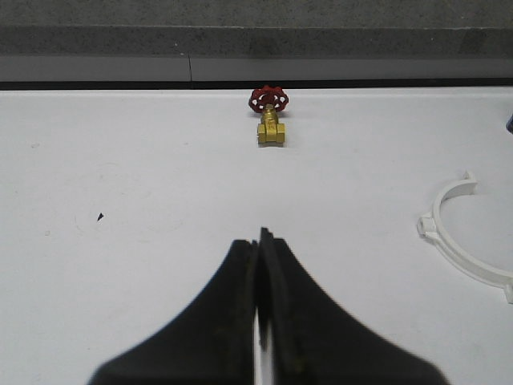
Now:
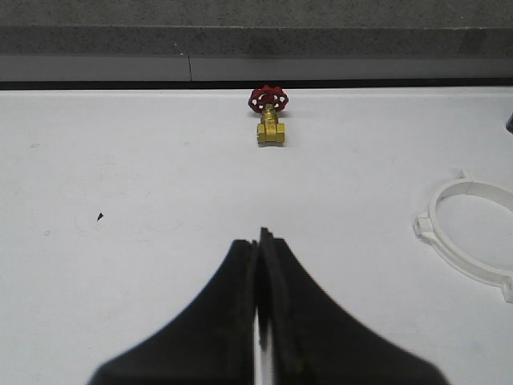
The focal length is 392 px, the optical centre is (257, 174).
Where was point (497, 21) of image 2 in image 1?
[498, 21]
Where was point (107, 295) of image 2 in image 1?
[107, 296]
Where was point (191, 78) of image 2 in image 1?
[191, 78]
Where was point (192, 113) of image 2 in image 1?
[193, 113]
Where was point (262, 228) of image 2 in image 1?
[262, 228]
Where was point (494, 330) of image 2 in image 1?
[497, 330]
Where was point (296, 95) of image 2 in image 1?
[297, 95]
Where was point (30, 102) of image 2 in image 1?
[30, 102]
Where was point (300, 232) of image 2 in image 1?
[301, 232]
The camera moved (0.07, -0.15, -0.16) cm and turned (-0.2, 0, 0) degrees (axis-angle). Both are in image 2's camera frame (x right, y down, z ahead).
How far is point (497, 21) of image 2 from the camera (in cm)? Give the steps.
Match in image 1: (498, 21)
Lens distortion: small
With the camera's turn undone = (498, 21) rotated by (0.2, 0, 0) degrees = (498, 19)
Disparity in y = 19 - 21 = -2 px, too small to triangulate
Estimated depth ≈ 52.1 cm
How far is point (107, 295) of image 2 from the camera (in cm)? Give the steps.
Match in image 1: (107, 296)
Lens distortion: small
With the camera's turn undone = (107, 296) rotated by (0.2, 0, 0) degrees = (107, 295)
Disparity in x = 107 - 107 = 0 px, too small to triangulate
Estimated depth ≈ 35.6 cm
